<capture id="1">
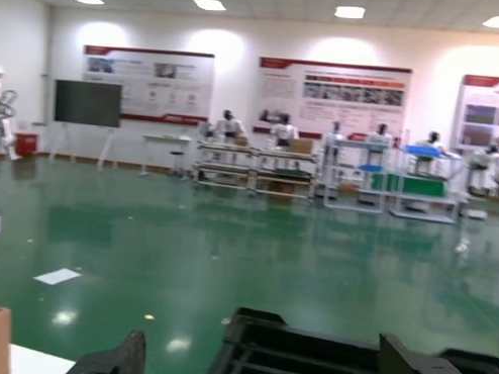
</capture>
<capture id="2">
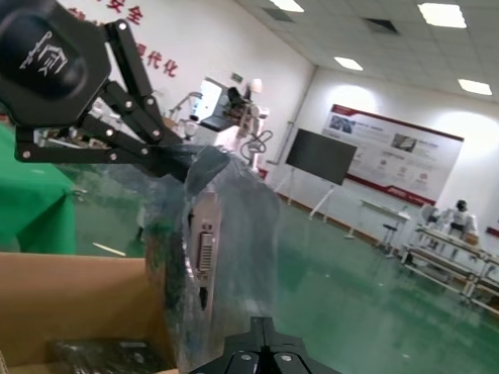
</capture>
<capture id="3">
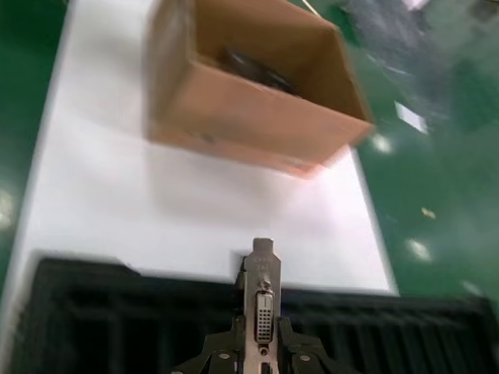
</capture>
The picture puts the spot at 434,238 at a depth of 2.27 metres.
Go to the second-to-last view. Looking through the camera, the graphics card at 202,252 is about 0.19 metres away.
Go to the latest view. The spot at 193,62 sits 0.47 metres from the camera.
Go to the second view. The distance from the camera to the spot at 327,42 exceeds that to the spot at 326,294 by 3.15 metres.
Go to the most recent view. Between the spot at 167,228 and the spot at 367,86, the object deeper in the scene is the spot at 367,86.
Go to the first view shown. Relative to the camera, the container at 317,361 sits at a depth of 0.51 metres.
